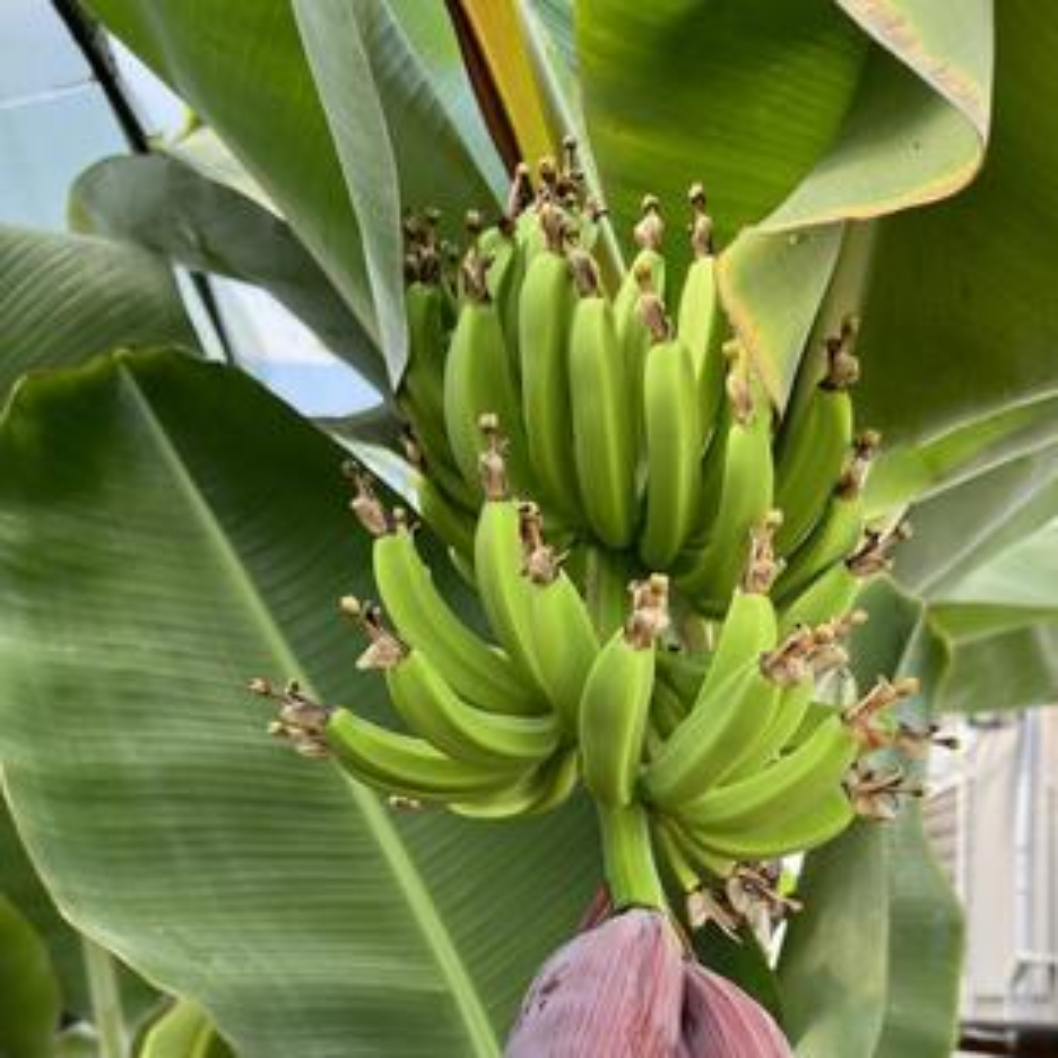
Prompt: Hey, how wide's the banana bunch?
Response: roughly 259 mm

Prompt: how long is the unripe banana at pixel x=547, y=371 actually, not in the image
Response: roughly 123 mm

